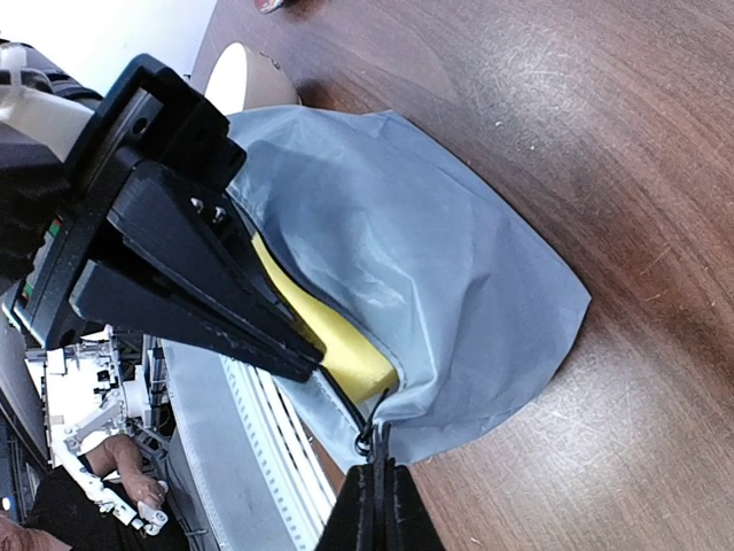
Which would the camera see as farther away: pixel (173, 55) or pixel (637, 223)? Pixel (173, 55)
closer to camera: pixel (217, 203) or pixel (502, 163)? Pixel (217, 203)
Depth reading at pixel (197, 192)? Around 0.118m
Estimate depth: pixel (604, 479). Around 0.128m
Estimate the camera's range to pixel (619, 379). Around 0.127m
